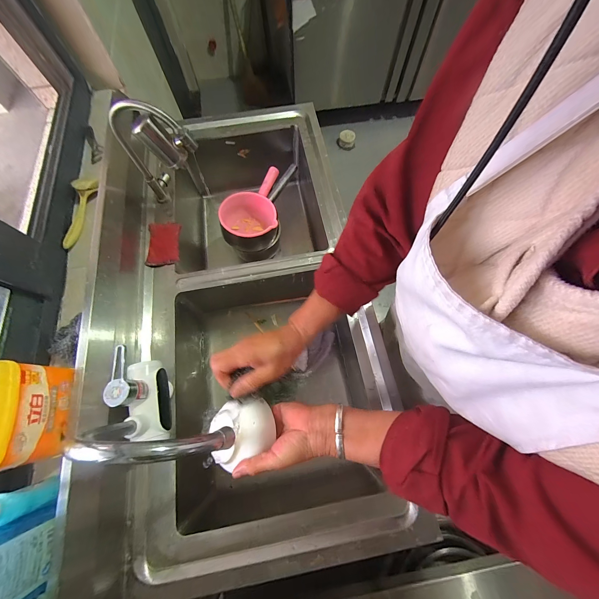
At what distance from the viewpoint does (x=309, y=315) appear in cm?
37.4

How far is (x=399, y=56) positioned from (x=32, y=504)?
2.28 meters

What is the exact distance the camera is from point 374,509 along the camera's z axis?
0.48 metres

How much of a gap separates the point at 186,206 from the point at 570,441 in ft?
3.90

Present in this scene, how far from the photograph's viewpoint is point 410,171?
273 millimetres

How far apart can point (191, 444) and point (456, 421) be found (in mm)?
312

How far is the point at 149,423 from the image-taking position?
1.481 feet

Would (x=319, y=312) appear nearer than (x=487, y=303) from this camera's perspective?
No

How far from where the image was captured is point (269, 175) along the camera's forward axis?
0.83m

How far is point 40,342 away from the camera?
52.7cm

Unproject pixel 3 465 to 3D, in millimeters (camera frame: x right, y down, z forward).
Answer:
(-405, 227, 347)

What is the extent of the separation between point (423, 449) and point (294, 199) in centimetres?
100.2

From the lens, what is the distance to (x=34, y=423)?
382mm

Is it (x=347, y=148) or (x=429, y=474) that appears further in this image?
(x=347, y=148)

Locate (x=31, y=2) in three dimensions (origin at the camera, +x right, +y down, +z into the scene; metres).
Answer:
(-0.685, -0.760, 0.650)

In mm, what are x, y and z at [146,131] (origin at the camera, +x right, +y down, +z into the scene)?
(-314, -344, 521)

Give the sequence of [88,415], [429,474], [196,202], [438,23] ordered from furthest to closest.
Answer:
[438,23] → [196,202] → [88,415] → [429,474]

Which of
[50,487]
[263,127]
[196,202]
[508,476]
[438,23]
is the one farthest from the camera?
[438,23]

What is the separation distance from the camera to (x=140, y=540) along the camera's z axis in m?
0.46

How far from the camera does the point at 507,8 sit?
16.7cm

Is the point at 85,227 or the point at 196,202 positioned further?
the point at 196,202

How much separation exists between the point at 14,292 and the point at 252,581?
2.273 feet

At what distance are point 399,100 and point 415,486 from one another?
7.242ft
